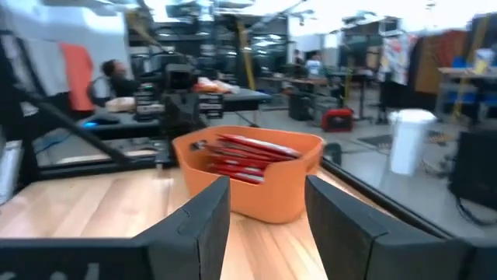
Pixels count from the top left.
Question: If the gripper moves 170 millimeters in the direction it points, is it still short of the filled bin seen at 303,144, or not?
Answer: Yes

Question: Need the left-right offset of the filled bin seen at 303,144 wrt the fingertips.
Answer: Right 10.1 centimeters

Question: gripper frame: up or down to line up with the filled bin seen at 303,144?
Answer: Down

